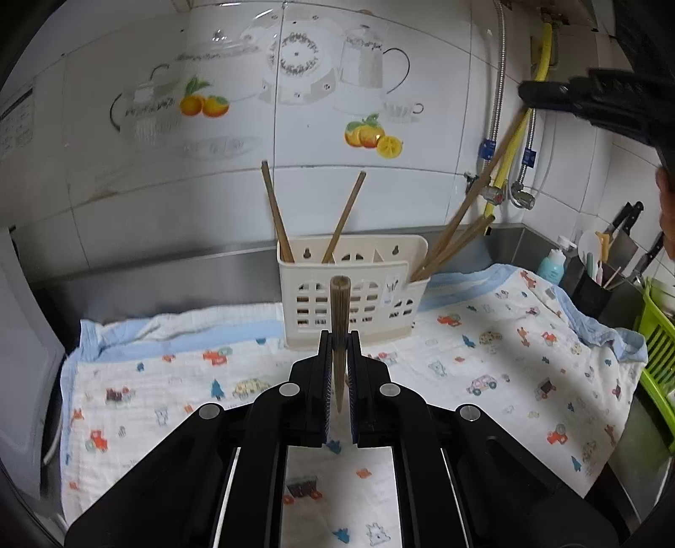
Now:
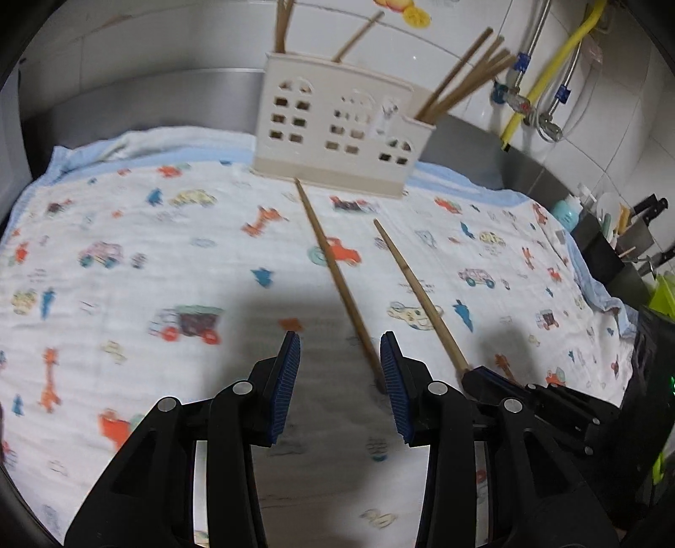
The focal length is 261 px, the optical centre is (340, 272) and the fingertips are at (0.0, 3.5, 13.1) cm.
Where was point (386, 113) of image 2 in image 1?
[390, 288]
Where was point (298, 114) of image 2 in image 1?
[318, 306]
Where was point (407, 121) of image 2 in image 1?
[407, 286]
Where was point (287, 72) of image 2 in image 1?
[301, 277]
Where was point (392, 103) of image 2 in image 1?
[394, 279]
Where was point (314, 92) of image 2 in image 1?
[328, 288]
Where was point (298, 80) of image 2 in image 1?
[313, 282]
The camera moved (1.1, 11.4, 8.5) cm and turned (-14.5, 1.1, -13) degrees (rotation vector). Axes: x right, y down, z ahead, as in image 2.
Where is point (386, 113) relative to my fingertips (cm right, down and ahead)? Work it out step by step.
Same point in image 1: (390, 288)
Lens distortion: too large to triangulate
Depth ≈ 22.7 cm
Right of the camera ≈ 4.7 cm
Down from the camera ≈ -16.3 cm
Offset = (right, down, depth) − fingertips = (4.7, -16.3, 22.7) − (0.0, 3.5, 13.1) = (4.7, -19.8, 9.6) cm
Would the fingertips close on that exact spot? no
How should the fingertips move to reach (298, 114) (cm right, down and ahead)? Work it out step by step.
Same point in image 1: (318, 306)
Lens distortion: too large to triangulate
Depth ≈ 22.5 cm
Right of the camera ≈ -4.3 cm
Down from the camera ≈ -16.0 cm
Offset = (right, down, depth) − fingertips = (-4.3, -16.0, 22.5) − (0.0, 3.5, 13.1) = (-4.3, -19.5, 9.4) cm
Would the fingertips close on that exact spot? no
